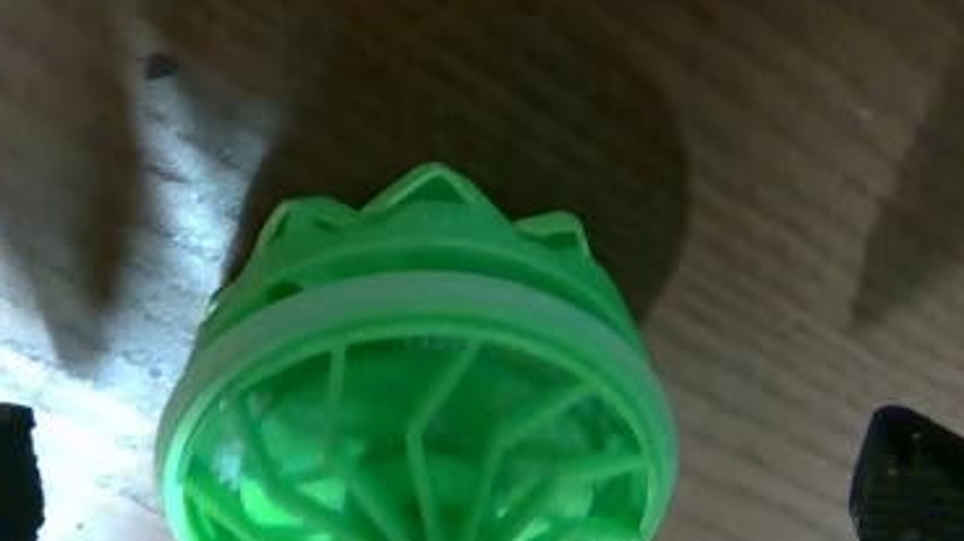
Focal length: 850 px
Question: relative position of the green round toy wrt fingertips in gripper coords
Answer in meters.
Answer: Left by 0.000 metres; up by 0.016 metres; back by 0.014 metres.

